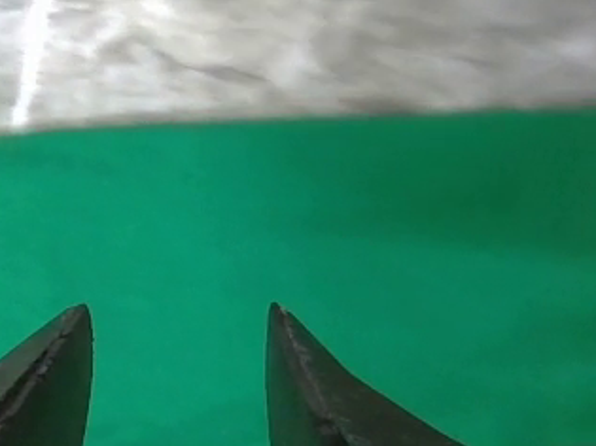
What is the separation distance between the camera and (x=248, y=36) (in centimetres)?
19.4

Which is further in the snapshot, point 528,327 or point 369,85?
point 528,327

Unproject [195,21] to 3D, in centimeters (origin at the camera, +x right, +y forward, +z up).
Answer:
(-2.7, 19.3, 5.3)

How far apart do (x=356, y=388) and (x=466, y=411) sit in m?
0.136

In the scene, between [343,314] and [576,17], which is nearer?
[576,17]

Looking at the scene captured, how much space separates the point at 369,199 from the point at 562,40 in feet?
0.202

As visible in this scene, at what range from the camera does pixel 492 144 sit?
0.663 feet

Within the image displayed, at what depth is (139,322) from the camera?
0.724 feet

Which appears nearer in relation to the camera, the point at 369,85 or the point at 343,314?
the point at 369,85

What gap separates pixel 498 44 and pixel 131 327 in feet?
0.423

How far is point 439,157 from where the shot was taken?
0.204 m

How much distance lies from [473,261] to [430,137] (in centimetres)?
3.8

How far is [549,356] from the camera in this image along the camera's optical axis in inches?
8.71

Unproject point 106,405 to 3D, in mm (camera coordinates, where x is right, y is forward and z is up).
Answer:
(-61, 231, -58)

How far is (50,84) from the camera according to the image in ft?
0.652

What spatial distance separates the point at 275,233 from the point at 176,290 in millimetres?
34

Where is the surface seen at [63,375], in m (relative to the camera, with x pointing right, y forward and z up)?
(-0.038, 0.116, -0.025)

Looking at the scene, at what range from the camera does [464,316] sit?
0.218m

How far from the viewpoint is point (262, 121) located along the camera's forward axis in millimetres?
201

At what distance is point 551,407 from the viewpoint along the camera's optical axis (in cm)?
22.6
